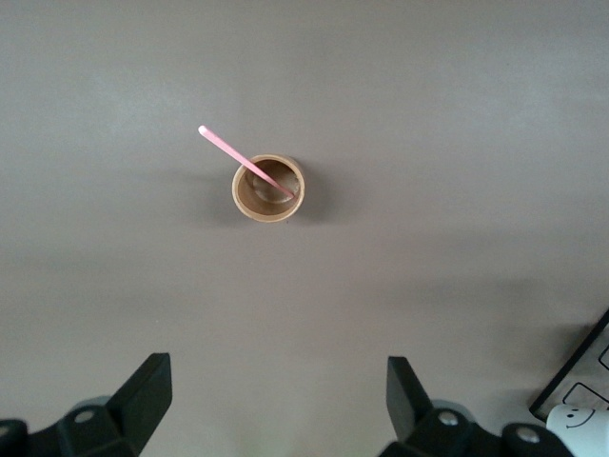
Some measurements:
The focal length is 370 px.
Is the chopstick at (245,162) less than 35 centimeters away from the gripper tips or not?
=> Yes.
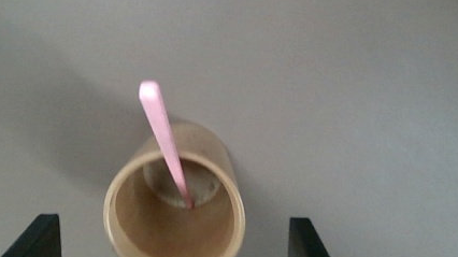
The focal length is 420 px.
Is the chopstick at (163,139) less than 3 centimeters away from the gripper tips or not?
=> No.
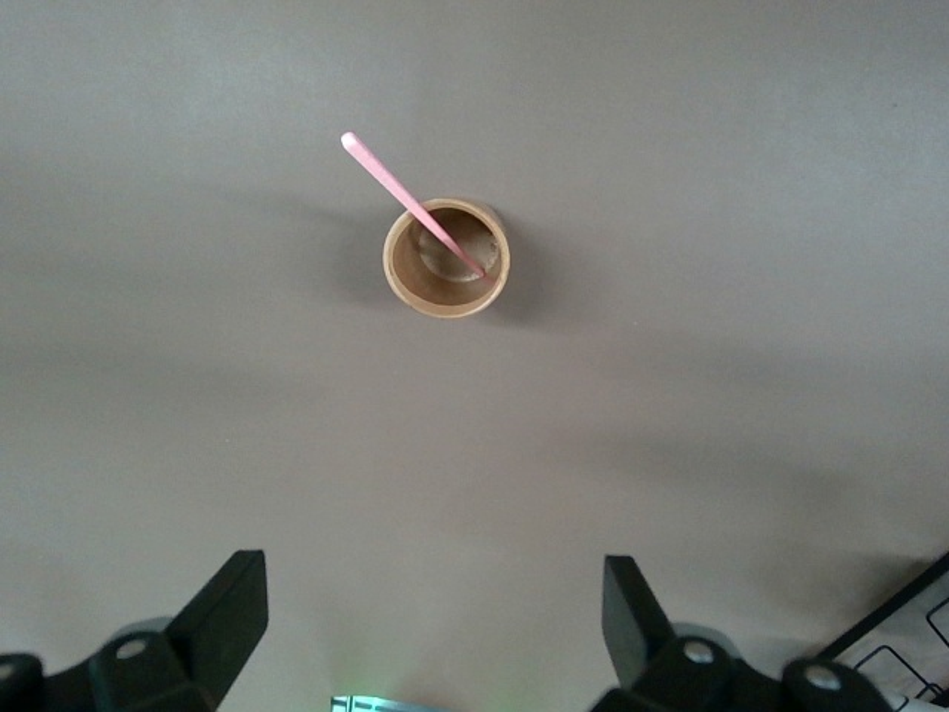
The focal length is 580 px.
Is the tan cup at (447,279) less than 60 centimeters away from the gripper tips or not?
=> Yes.
